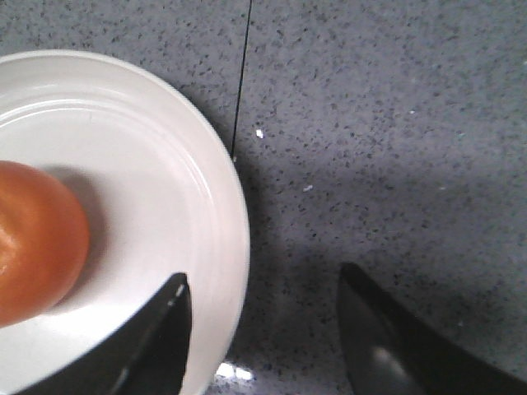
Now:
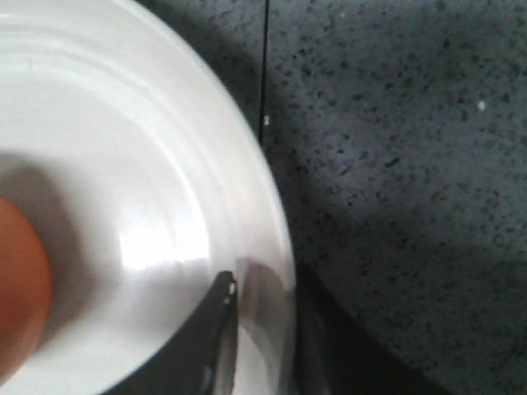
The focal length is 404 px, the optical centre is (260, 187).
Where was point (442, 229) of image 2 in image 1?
[335, 227]
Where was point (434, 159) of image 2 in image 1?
[331, 186]
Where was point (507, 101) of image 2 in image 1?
[370, 157]
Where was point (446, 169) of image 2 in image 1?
[338, 192]
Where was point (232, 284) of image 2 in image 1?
on the gripper
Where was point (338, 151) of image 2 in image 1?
[276, 178]
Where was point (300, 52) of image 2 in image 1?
[256, 122]
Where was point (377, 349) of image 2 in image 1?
on the gripper
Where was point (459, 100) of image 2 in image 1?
[344, 154]
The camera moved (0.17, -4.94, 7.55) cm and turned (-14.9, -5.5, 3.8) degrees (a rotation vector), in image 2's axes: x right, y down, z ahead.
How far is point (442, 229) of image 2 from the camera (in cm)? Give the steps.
Same point in image 1: (335, 227)
Lens distortion: small
With the camera's turn undone = (335, 227) rotated by (14.9, 5.5, -3.8) degrees = (376, 114)
Parallax in y = 114 - 229 = -115 px
Pixels from centre = 114 - 187 = -73 px
Depth = (focal length · move down - pixels from centre · move ahead) / parallax = (404 · (-4.94) - (-73) · 7.55) / (-115) = (-1995.76 - (-551.15)) / (-115) = -1444.61 / (-115) = 12.6 cm
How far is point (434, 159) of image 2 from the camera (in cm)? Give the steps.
Same point in image 1: (331, 186)
Lens distortion: small
With the camera's turn undone = (331, 186) rotated by (14.9, 5.5, -3.8) degrees = (372, 71)
Parallax in y = 71 - 159 = -88 px
Pixels from centre = 71 - 187 = -116 px
Depth = (focal length · move down - pixels from centre · move ahead) / parallax = (404 · (-4.94) - (-116) · 7.55) / (-88) = (-1995.76 - (-875.8)) / (-88) = -1119.96 / (-88) = 12.7 cm
